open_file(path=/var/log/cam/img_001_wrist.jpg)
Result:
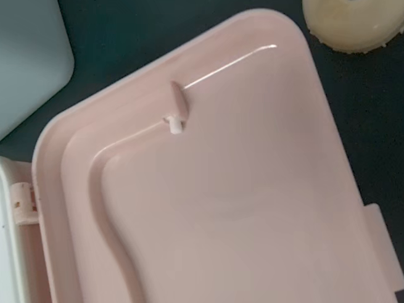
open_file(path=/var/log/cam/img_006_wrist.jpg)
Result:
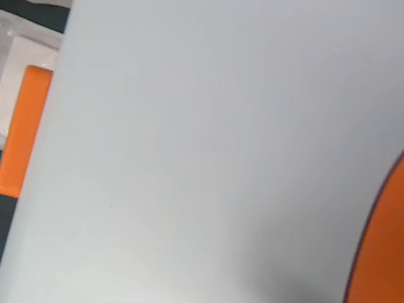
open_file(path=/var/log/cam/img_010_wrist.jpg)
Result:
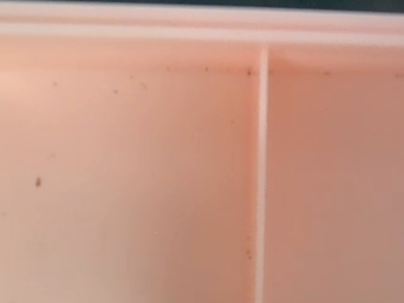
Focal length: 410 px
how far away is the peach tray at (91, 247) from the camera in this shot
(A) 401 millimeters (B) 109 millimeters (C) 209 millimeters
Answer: (B) 109 millimeters
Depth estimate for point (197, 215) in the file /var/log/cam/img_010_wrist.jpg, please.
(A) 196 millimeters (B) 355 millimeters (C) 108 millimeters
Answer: (C) 108 millimeters
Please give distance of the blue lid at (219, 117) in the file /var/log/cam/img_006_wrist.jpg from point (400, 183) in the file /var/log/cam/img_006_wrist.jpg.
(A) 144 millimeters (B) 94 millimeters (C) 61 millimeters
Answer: (C) 61 millimeters
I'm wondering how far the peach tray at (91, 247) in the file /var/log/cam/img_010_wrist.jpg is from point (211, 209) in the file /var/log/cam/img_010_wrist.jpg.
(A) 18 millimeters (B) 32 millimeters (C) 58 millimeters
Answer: (B) 32 millimeters
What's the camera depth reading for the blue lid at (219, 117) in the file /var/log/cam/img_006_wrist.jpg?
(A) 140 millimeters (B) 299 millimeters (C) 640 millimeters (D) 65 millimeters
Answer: (A) 140 millimeters
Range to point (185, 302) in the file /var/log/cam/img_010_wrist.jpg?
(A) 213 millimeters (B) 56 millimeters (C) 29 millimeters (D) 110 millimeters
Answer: (D) 110 millimeters
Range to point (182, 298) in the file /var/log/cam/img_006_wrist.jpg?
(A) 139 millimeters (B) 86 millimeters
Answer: (A) 139 millimeters
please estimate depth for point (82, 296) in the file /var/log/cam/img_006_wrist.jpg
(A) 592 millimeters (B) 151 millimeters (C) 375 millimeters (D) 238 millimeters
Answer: (B) 151 millimeters
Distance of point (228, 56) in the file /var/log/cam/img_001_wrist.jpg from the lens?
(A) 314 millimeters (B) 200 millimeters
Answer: (B) 200 millimeters
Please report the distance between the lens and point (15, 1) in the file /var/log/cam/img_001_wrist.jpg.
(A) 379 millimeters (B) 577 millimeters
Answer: (A) 379 millimeters
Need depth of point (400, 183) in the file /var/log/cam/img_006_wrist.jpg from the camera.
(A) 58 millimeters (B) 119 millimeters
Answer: (B) 119 millimeters
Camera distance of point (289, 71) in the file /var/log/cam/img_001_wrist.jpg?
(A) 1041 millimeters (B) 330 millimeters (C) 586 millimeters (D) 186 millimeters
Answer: (D) 186 millimeters
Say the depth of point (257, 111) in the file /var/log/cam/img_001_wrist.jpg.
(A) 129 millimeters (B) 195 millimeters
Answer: (B) 195 millimeters
